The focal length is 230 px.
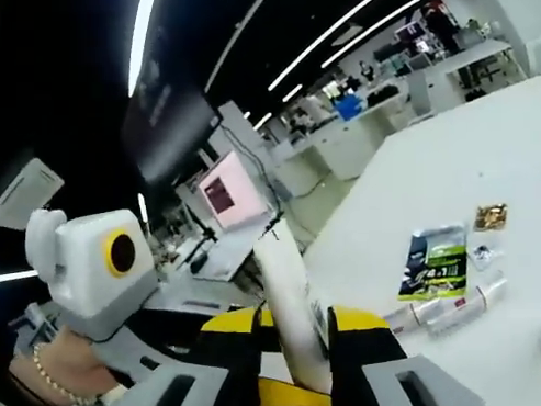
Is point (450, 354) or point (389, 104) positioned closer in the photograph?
point (450, 354)

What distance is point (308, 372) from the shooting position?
8.3 centimetres

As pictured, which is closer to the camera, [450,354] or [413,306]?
[450,354]

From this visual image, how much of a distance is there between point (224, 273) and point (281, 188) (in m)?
3.608

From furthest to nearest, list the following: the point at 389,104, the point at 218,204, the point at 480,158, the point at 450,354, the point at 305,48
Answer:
the point at 305,48 → the point at 389,104 → the point at 218,204 → the point at 480,158 → the point at 450,354

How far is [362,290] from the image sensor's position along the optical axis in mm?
389

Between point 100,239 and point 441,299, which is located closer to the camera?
point 100,239

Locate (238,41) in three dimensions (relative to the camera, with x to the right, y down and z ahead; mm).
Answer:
(-569, -2550, 3010)

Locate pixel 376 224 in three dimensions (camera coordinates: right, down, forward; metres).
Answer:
(0.262, 0.053, 0.531)

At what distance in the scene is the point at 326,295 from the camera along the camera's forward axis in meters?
0.450

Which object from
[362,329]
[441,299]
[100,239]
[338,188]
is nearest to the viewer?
[362,329]

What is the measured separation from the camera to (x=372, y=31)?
387.0 cm

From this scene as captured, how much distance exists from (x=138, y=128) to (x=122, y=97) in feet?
7.279

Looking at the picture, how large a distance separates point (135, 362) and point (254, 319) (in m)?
0.075

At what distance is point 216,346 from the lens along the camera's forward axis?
0.070 metres

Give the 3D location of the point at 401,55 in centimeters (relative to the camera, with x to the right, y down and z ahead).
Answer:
(277.1, -331.0, 376.1)

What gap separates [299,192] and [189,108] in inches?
133.07

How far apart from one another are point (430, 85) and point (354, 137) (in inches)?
44.37

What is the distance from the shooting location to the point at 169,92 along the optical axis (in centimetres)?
55.7

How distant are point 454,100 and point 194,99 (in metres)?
2.245

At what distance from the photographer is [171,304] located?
144mm

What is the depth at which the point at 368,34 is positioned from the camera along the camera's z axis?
3982 mm

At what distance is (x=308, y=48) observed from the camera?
431.3 cm
